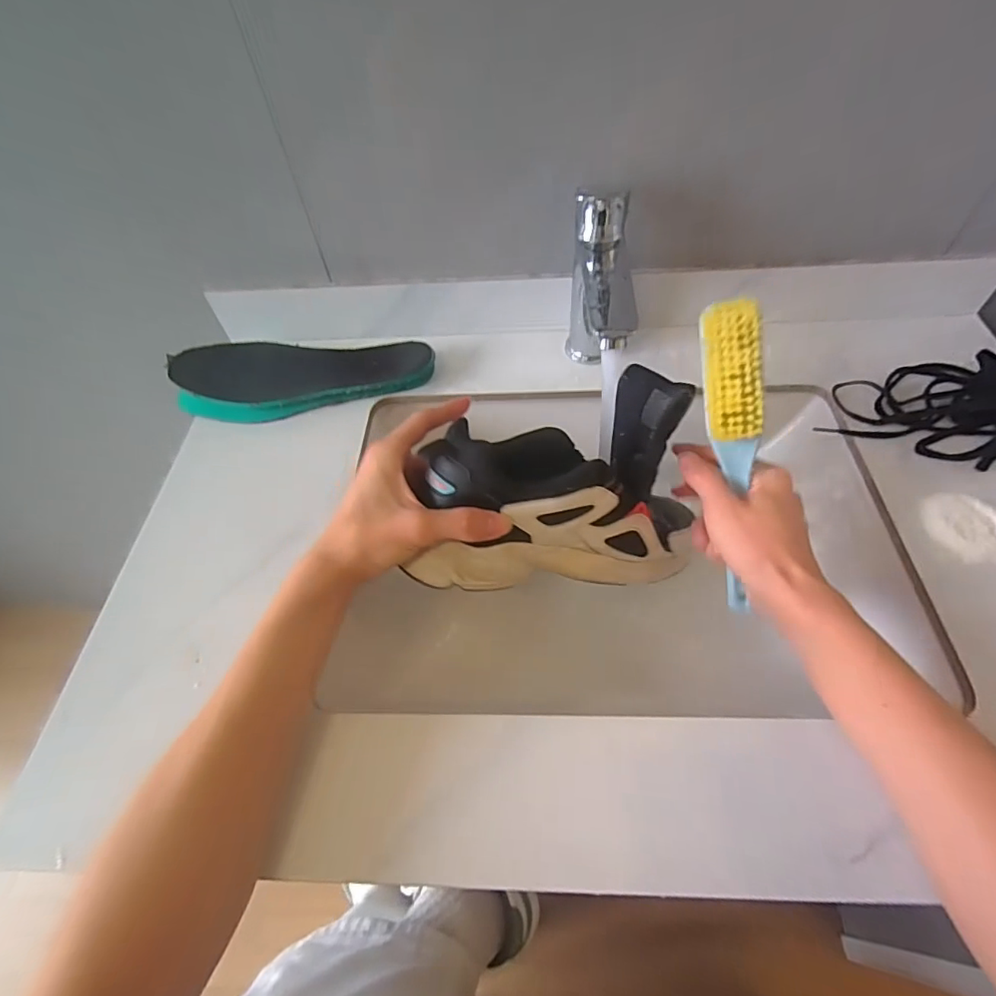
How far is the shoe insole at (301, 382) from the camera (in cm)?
51.8
